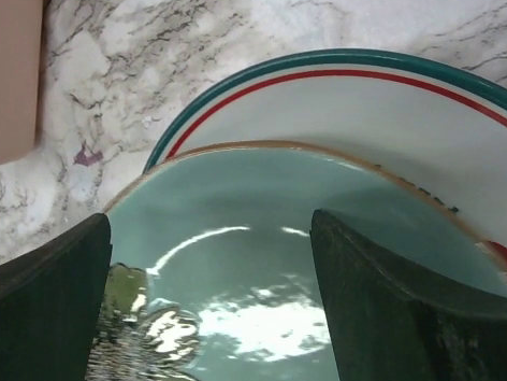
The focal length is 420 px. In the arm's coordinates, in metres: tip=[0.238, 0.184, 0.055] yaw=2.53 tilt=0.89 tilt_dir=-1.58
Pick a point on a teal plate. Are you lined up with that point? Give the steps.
Teal plate: pixel (218, 288)
Going straight down, the gripper lands at: (237, 211)
Error right in the picture ≈ -0.011 m
Error up in the picture ≈ -0.035 m
Picture right, in the arm's axes = (cos(yaw), sin(yaw)) = (cos(2.53), sin(2.53)) = (-0.819, 0.574)
Picture up, in the arm's axes = (-sin(yaw), cos(yaw)) = (-0.574, -0.819)
Move = error right × picture right + error up × picture up = -0.011 × (-0.819, 0.574) + (-0.035) × (-0.574, -0.819) = (0.029, 0.022) m
Goal = tip + move = (0.238, 0.184) + (0.029, 0.022) = (0.267, 0.206) m
Length of the move = √(0.029² + 0.022²) = 0.036 m
Lined up (within 0.02 m)? 0.036 ≥ 0.02, so no
